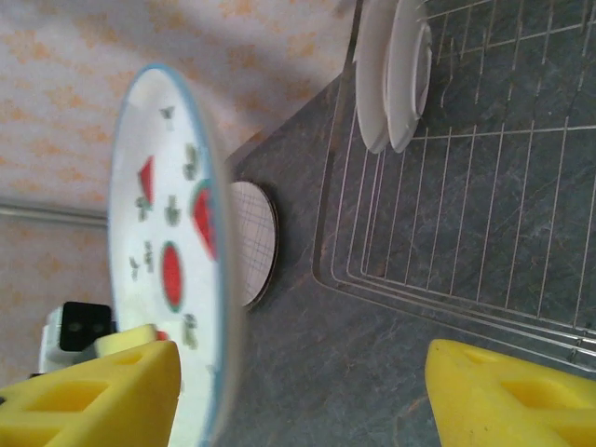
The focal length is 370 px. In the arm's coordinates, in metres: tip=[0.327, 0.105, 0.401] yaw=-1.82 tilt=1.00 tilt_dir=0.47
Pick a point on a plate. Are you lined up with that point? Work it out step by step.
Plate: pixel (174, 249)
Where the gripper would land, going straight down: (582, 319)
Offset right in the image: about -0.117 m
Offset up in the image: about 0.043 m
Image right, in the arm's axes = (cos(yaw), sin(yaw)) = (cos(-1.82), sin(-1.82)) = (-0.247, -0.969)
Image up, in the arm's axes = (-sin(yaw), cos(yaw)) = (0.969, -0.247)
Move = offset right * image right + offset up * image up = -0.117 * (-0.247, -0.969) + 0.043 * (0.969, -0.247) = (0.071, 0.103) m
Target = tip + move = (0.327, 0.105) + (0.071, 0.103) = (0.398, 0.208) m
Distance to move = sqrt(0.071^2 + 0.103^2) = 0.125 m
Lined up (within 0.02 m)? 0.125 >= 0.02, so no
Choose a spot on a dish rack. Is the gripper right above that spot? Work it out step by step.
Dish rack: pixel (462, 232)
Where the gripper would land, going straight down: (582, 319)
Offset right in the image: about -0.105 m
Offset up in the image: about 0.102 m
Image right, in the arm's axes = (cos(yaw), sin(yaw)) = (cos(-1.82), sin(-1.82)) = (-0.247, -0.969)
Image up, in the arm's axes = (-sin(yaw), cos(yaw)) = (0.969, -0.247)
Move = offset right * image right + offset up * image up = -0.105 * (-0.247, -0.969) + 0.102 * (0.969, -0.247) = (0.125, 0.077) m
Target = tip + move = (0.327, 0.105) + (0.125, 0.077) = (0.452, 0.182) m
Distance to move = sqrt(0.125^2 + 0.077^2) = 0.147 m
Lined up (within 0.02 m)? 0.147 >= 0.02, so no
